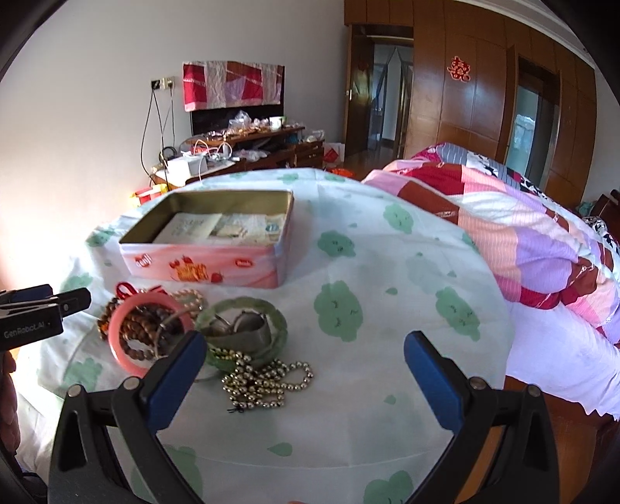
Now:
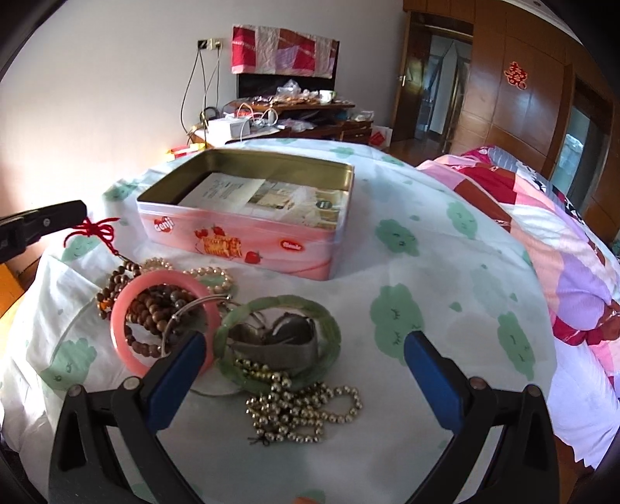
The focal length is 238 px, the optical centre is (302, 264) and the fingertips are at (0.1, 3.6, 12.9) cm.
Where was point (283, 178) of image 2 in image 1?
[237, 210]
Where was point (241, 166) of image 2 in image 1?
[200, 204]
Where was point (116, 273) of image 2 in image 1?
[111, 303]
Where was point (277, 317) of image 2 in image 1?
[236, 315]
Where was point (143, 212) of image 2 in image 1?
[125, 252]
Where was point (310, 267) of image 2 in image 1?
[261, 278]
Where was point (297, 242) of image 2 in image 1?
[247, 259]
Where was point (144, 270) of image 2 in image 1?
[132, 298]
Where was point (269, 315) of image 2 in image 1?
[230, 314]
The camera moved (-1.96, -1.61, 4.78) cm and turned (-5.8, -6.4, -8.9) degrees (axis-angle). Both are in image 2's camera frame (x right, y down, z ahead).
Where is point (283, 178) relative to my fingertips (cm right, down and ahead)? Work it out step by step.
In image 1: (237, 210)
Lens distortion: small
Without the rotation = (237, 210) rotated by (5.8, 6.4, 8.9) degrees = (274, 178)
Parallax in x = 274 - 283 = -9 px, too small to triangulate
Depth ≈ 29.5 cm
Right of the camera ≈ -2.5 cm
Down from the camera ≈ -11.1 cm
Offset = (right, down, depth) - fingertips = (-2.5, -11.1, 29.5) - (0.1, 3.6, 12.9) = (-2.6, -14.7, 16.6) cm
Between the fingers? no
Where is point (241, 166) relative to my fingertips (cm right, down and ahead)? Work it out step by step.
In image 1: (200, 204)
Lens distortion: small
Without the rotation = (200, 204) rotated by (5.8, 6.4, 8.9) degrees = (239, 167)
Parallax in x = 239 - 241 = -2 px, too small to triangulate
Depth ≈ 29.3 cm
Right of the camera ≈ -8.3 cm
Down from the camera ≈ -13.1 cm
Offset = (right, down, depth) - fingertips = (-8.3, -13.1, 29.3) - (0.1, 3.6, 12.9) = (-8.4, -16.7, 16.4) cm
Between the fingers? no
